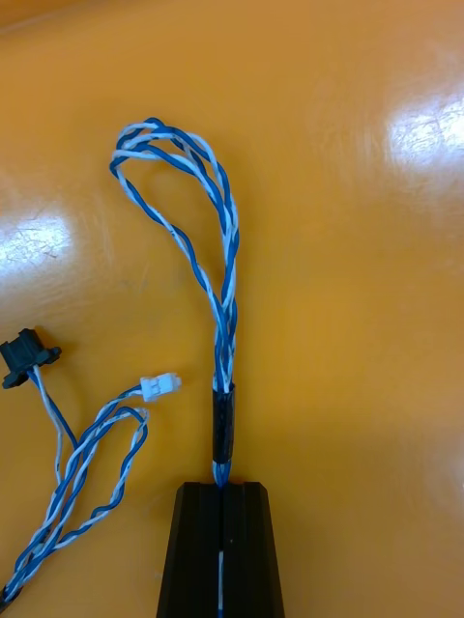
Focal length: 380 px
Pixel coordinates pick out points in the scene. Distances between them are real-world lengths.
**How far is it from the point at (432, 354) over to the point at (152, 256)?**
Just about 7.2 centimeters.

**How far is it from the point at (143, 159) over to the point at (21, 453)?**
Just about 8.3 centimeters.

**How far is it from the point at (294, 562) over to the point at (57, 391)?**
Just about 8.0 centimeters.

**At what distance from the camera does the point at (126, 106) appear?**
Somewhere near 8.6 centimeters.

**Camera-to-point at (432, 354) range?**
Around 9.3 centimeters.

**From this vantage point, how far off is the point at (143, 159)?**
The camera is 8.7 centimeters from the point at (143, 159).

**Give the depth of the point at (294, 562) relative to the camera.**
Around 10.5 centimeters.

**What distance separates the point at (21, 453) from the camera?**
10.2 centimeters, roughly.

